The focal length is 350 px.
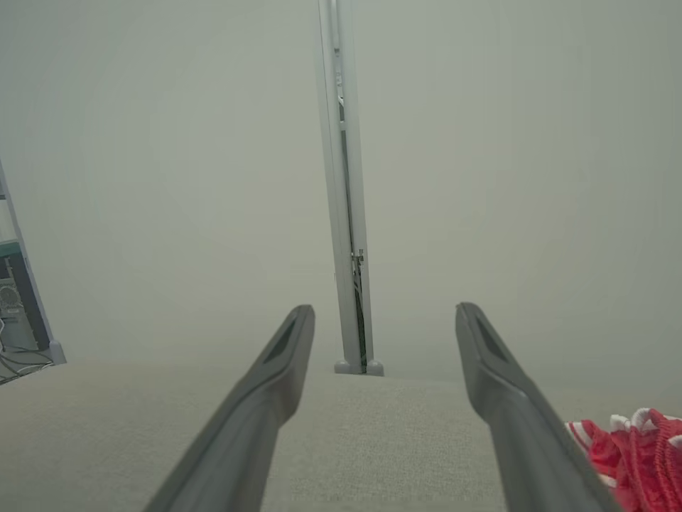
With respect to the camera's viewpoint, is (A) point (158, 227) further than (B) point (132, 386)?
Yes

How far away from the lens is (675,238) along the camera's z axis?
20.98 inches

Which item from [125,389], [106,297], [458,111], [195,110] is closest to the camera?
[125,389]

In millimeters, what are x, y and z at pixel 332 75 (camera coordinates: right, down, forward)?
(-14, -345, 700)

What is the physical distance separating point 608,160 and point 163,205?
3.085 feet

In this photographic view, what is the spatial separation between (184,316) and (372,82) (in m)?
0.721

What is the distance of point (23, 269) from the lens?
146.0 cm

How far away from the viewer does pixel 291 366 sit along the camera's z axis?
8.2cm

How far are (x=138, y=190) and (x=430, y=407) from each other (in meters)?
0.855

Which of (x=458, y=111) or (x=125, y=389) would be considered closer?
(x=125, y=389)

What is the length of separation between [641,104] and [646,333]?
0.401 m

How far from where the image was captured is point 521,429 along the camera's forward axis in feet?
0.199

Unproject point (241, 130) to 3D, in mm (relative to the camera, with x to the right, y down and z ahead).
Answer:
(-208, -263, 784)

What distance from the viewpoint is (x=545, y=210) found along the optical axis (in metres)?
0.605

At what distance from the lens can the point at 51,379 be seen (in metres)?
0.582

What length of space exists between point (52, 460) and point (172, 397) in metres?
0.133

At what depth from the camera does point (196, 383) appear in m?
0.511

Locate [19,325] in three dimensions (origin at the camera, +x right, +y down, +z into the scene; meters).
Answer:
(-1.282, 0.279, 1.472)

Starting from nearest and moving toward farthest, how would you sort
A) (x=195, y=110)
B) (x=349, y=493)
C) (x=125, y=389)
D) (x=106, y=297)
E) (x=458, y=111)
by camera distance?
(x=349, y=493), (x=125, y=389), (x=458, y=111), (x=195, y=110), (x=106, y=297)

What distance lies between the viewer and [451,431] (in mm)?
342

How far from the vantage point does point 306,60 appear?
0.709m

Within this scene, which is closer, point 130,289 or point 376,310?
point 376,310

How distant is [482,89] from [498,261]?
312 millimetres
